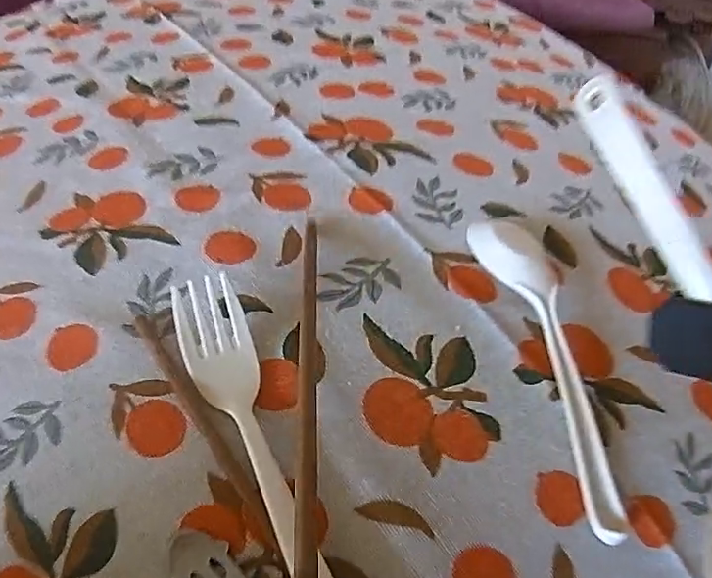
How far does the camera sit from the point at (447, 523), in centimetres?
~17.5cm

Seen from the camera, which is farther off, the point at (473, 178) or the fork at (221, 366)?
The point at (473, 178)

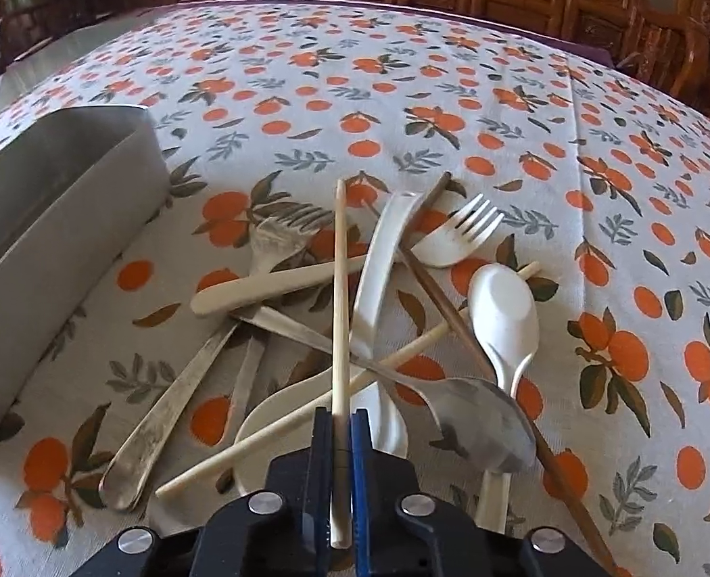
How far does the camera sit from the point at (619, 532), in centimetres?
~11.6cm

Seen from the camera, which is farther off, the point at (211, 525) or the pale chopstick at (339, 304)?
The pale chopstick at (339, 304)

